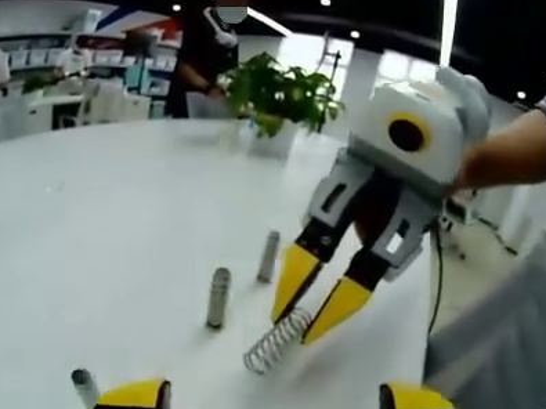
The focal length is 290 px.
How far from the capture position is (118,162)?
0.61 m

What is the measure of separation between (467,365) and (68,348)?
0.37m

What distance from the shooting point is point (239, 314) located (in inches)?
9.97

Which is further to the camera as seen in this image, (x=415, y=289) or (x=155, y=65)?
(x=155, y=65)

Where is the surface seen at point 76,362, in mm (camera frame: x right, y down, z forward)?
(-148, 109, 157)

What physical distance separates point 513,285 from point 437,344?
11.0 cm

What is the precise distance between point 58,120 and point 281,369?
3056 mm

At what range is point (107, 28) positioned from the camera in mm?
3679

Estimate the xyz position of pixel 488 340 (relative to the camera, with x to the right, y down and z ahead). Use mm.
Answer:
(218, 128, 212)

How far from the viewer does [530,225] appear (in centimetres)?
306.3

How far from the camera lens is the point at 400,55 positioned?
159.50 inches

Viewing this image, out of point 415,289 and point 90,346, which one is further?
point 415,289

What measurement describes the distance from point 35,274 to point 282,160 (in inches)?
30.58

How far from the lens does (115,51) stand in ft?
12.15

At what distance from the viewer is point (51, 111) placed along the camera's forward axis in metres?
2.05

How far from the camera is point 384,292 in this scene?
0.34 metres

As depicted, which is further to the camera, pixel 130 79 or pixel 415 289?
pixel 130 79
